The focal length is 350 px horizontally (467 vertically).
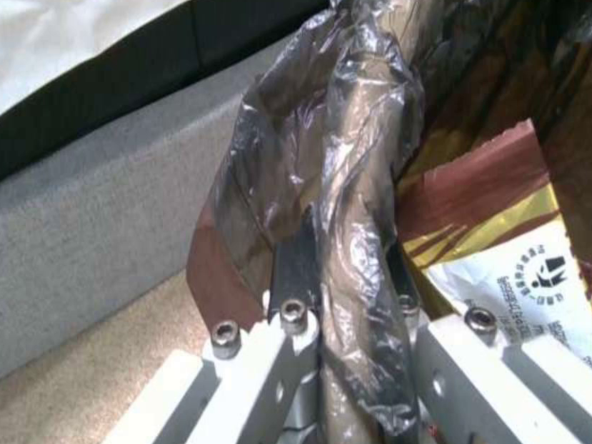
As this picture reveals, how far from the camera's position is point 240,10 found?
347 mm

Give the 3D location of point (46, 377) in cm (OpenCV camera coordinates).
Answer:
(-28.0, 13.1, 39.0)

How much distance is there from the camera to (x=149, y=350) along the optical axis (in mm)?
442

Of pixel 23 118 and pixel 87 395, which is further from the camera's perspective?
pixel 87 395

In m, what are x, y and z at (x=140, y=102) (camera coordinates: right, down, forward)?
(-0.150, -0.086, 0.335)

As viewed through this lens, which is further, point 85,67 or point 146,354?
point 146,354

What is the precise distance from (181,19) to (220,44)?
0.05 metres

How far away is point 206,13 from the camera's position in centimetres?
32.3

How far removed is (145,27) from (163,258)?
21.2cm

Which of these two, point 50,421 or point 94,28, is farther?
point 50,421

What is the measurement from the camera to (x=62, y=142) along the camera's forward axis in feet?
1.00

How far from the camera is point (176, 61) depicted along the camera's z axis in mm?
333

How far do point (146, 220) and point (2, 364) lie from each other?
185mm

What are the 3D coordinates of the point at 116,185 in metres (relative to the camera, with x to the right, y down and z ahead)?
(-0.173, -0.027, 0.335)

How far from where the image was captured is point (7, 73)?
230 millimetres

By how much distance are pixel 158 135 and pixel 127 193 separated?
55 millimetres

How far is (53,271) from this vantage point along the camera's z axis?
1.128ft

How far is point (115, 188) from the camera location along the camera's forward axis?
33.6 cm

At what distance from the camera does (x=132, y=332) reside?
44.7 centimetres

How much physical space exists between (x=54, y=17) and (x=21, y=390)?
0.32 meters

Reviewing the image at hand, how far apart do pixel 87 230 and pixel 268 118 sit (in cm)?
27.4
